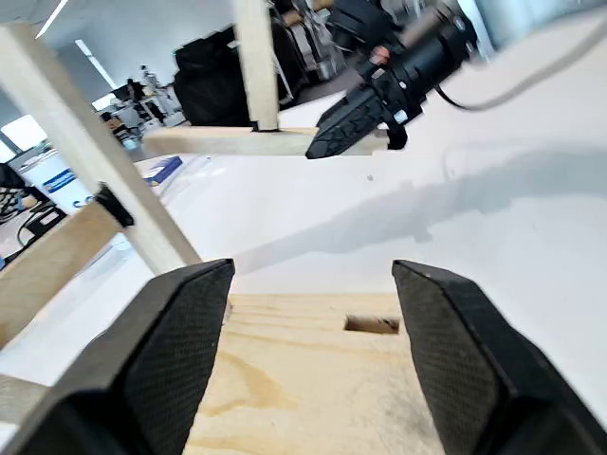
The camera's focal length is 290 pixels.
### Guess how far point (x=345, y=306) is from the lens.
A) 0.53 meters B) 0.34 meters C) 0.14 meters D) 0.22 meters
D) 0.22 meters

### how far is point (x=206, y=285) from point (x=366, y=141) in real life
A) 0.22 meters B) 0.34 meters
A) 0.22 meters

### Is point (x=390, y=402) further back in the scene than point (x=366, y=141)?
A) No B) Yes
A) No

### Depth to point (x=400, y=231), please.
A) 0.27 meters B) 0.46 meters C) 0.78 meters D) 1.34 meters
A) 0.27 meters

### How far away does point (x=344, y=109) sit from the point where this was shot?
A) 0.49 meters B) 0.23 meters
B) 0.23 meters

